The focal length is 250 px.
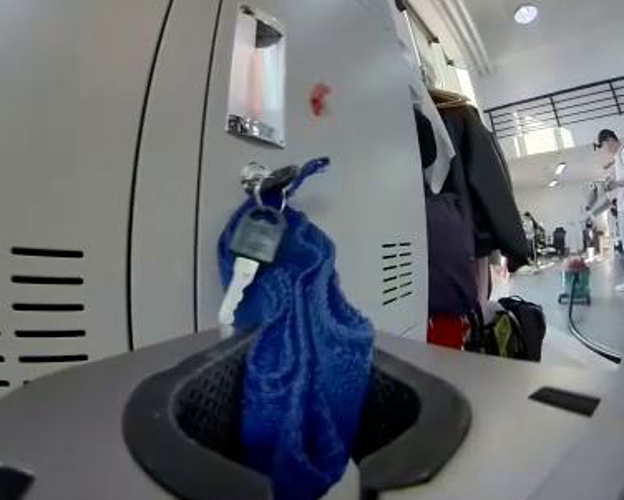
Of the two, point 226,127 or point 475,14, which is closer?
point 226,127

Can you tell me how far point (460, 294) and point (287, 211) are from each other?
2.190 feet

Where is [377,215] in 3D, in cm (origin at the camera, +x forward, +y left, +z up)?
(23.0, -6.1, 3.1)

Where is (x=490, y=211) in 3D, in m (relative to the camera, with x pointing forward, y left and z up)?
(0.855, -0.684, 0.122)

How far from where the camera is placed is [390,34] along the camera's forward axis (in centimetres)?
28.9

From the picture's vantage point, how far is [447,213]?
0.671 metres

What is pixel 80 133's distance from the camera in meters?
0.071

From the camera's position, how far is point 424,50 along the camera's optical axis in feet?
9.963

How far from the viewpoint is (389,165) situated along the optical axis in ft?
0.817

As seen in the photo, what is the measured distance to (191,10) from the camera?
0.095m

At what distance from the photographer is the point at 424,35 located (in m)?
3.212

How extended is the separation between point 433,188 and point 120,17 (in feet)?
3.258

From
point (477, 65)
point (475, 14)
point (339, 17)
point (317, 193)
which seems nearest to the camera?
point (317, 193)

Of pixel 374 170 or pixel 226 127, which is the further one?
pixel 374 170

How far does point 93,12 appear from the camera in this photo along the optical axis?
0.196 feet

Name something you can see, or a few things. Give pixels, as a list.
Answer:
- blue cloth [299,354]

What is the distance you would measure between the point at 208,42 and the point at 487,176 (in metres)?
1.081

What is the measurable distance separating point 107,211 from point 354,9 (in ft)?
1.122
